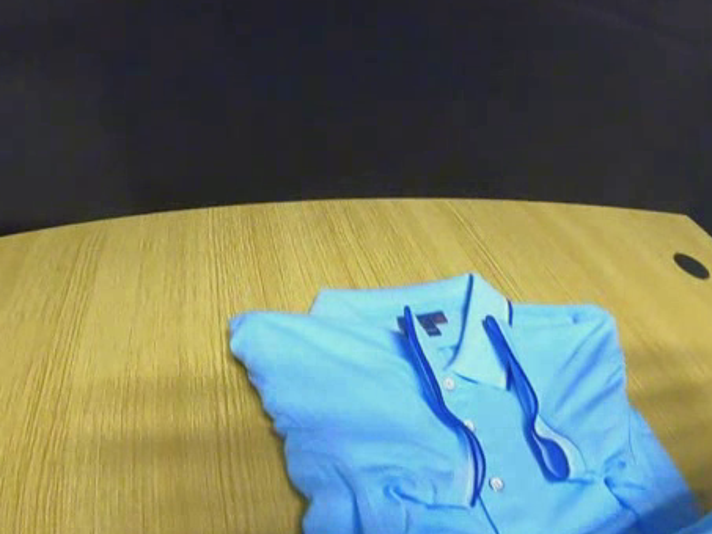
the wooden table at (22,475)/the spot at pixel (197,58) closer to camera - the wooden table at (22,475)
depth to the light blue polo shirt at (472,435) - 30.0 centimeters
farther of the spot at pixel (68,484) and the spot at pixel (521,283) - the spot at pixel (521,283)
